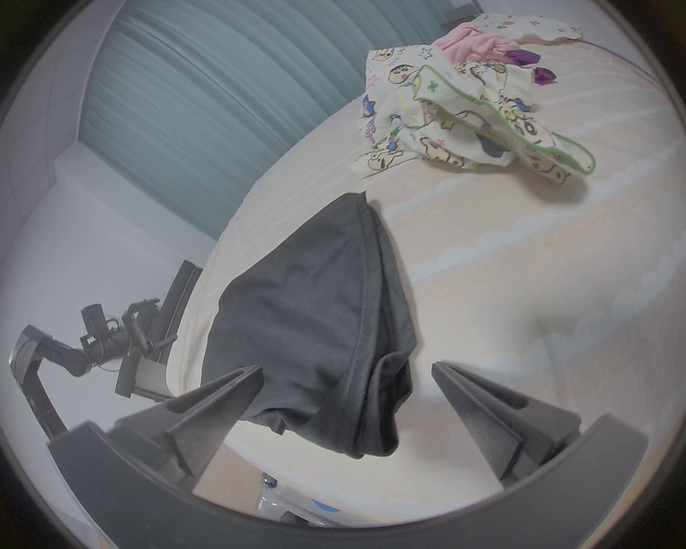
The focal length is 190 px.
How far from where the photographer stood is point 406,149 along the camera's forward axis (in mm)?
198

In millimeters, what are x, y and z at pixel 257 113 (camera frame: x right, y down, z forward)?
(-667, -1255, 1093)

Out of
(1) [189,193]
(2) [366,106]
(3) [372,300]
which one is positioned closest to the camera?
(3) [372,300]

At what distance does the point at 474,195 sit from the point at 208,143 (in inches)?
79.76

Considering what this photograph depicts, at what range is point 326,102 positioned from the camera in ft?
3.529

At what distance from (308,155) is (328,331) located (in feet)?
2.129

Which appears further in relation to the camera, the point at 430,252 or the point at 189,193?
the point at 189,193

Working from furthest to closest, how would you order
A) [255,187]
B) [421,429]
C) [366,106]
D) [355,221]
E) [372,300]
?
[255,187] → [366,106] → [355,221] → [372,300] → [421,429]

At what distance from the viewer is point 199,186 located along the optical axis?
1555 millimetres

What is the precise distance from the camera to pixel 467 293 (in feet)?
0.333

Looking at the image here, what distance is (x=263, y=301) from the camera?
0.210 metres

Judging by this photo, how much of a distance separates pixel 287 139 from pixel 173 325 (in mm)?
2131

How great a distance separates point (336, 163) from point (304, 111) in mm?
1297

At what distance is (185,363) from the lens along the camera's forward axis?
37.9 centimetres

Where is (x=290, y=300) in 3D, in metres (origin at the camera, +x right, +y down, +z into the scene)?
(-0.051, 0.025, 0.179)

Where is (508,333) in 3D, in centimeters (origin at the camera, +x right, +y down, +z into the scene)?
(8.7, 3.1, 7.6)

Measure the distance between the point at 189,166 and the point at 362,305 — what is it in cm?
224.3

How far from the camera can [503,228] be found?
0.103 meters

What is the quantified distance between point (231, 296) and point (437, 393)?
29.9 centimetres

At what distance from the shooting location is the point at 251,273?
0.841 feet

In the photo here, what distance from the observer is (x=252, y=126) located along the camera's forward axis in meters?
1.177

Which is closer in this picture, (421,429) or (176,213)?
(421,429)

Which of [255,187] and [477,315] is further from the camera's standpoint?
[255,187]
